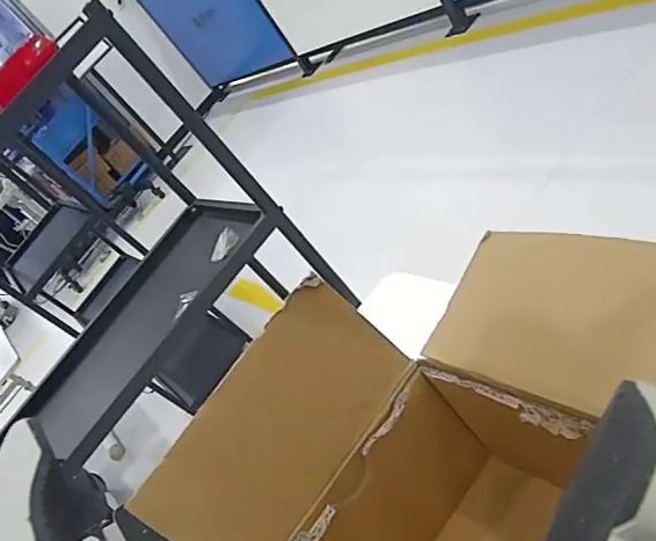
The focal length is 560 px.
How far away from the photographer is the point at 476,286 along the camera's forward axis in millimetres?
456

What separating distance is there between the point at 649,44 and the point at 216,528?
6.814 ft

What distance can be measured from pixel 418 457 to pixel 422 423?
31 mm

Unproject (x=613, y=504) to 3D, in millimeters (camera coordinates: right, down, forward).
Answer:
(43, 35, 78)

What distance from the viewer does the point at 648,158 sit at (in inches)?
60.33

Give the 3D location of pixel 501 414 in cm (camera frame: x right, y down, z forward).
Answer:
(12.9, 11.0, 40.8)

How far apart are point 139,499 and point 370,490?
18.3 cm

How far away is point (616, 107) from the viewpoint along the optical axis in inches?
69.26

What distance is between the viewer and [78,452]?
0.750 metres

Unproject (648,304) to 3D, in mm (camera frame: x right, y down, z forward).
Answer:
(200, 22, 342)

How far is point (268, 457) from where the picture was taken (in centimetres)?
43.0

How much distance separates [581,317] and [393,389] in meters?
0.163

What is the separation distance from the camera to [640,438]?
82mm

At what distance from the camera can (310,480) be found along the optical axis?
0.440 meters

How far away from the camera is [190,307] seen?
820mm

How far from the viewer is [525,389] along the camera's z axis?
368 mm
